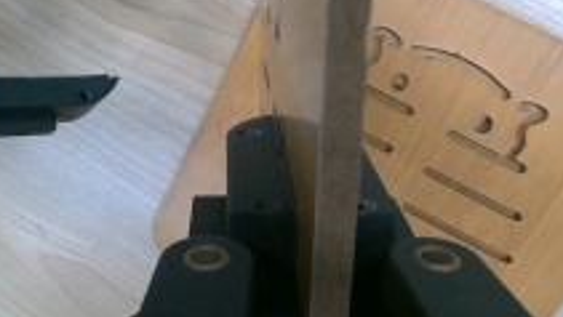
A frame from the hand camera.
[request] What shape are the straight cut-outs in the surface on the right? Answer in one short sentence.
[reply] They are long, narrow slots with rounded ends.
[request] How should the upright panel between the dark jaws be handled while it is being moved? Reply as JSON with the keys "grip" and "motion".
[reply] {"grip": "firm and even on both faces", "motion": "slow, without tilting or knocking its edges"}
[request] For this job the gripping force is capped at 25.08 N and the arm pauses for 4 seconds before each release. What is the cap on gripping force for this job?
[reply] 25.08 N
[request] Which lies at a shorter distance from the camera: the thin board at pixel x=329, y=11 or the flat board at pixel x=529, y=171?
[reply] The thin board
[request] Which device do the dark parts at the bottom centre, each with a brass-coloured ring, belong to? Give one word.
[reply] Gripper
[request] What's the camera's distance to pixel x=17, y=110? (Unit: cm)
[reply] About 15.4 centimetres
